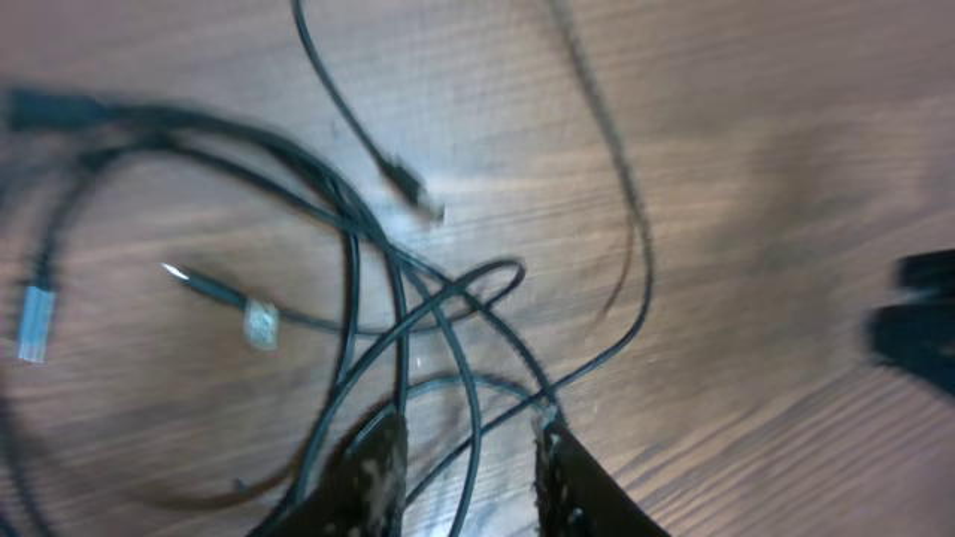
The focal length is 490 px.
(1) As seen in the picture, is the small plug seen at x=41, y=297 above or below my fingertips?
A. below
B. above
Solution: B. above
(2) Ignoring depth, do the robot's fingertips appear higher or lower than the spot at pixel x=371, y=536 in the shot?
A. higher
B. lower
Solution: A. higher
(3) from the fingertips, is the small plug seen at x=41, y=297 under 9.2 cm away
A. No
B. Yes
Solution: A. No
